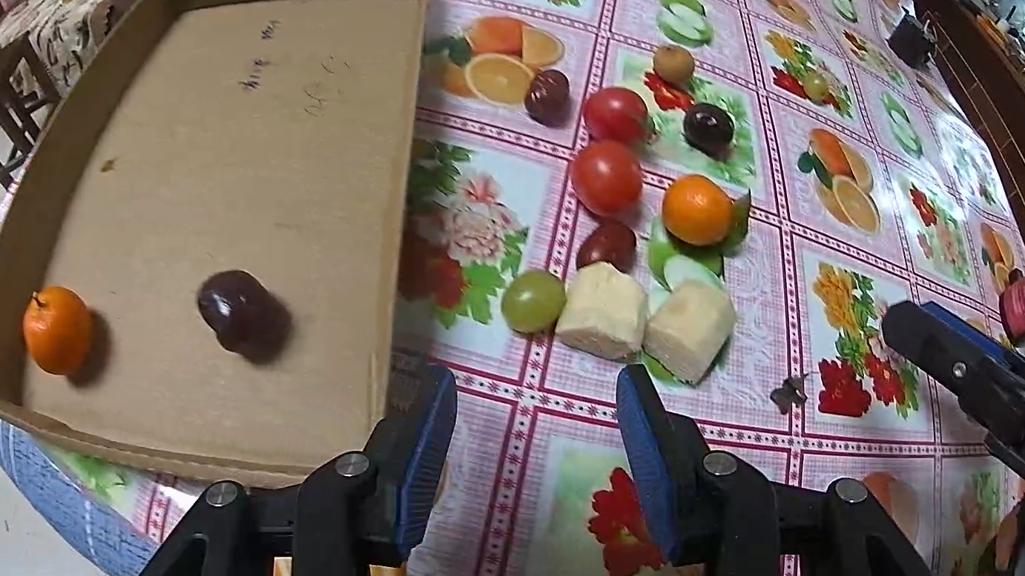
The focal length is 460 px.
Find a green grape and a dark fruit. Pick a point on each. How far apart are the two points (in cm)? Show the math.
Green grape: at (530, 305), depth ~ 16.6 cm
Dark fruit: at (707, 128), depth ~ 23.1 cm
Offset in the image plane ~ 13.0 cm
Depth offset = 23.1 - 16.6 = 6.5 cm
Distance = sqrt(offset in the image plane**2 + depth offset**2) = sqrt(13.0**2 + 6.5**2) = 14.5 cm
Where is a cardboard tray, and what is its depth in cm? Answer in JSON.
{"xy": [238, 125], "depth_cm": 18.9}
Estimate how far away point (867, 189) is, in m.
0.26
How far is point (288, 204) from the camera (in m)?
0.18
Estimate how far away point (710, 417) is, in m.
0.17
